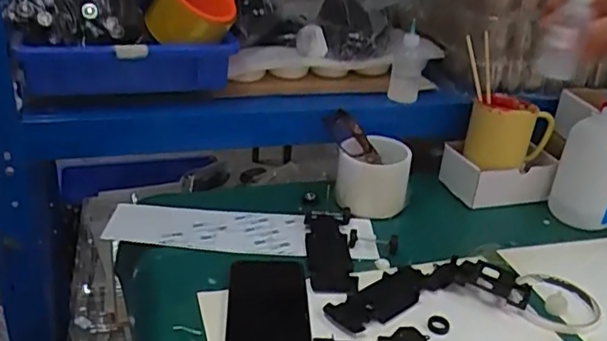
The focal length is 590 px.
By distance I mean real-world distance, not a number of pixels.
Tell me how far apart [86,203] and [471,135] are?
2.300ft

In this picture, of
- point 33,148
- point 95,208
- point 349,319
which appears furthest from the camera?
point 95,208

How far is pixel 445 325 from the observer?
549 mm

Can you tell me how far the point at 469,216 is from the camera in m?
0.76

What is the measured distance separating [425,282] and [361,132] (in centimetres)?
21.9

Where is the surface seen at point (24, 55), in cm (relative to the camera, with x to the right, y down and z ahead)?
(-30.1, -12.5, 63.8)

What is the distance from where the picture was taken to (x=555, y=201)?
0.76 metres

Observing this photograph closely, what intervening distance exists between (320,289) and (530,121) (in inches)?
14.05

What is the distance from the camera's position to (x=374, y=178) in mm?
668

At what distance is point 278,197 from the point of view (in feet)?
2.33

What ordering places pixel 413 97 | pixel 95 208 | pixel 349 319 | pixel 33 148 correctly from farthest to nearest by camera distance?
pixel 95 208 → pixel 413 97 → pixel 33 148 → pixel 349 319

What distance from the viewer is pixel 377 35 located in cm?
81.1

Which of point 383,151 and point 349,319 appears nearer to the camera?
point 349,319

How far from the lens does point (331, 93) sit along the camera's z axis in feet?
2.50

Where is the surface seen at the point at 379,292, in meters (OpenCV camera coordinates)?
(0.075, 0.119, 0.579)

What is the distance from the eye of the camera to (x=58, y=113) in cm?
66.1

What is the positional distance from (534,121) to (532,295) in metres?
0.24

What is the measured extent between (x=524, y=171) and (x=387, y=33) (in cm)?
26.2

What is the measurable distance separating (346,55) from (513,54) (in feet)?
0.75

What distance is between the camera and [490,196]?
75.0cm

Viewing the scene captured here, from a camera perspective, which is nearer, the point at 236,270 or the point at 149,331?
the point at 236,270

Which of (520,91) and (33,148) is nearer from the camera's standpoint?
(33,148)

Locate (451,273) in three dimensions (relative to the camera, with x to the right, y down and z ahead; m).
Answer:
(0.153, 0.107, 0.612)
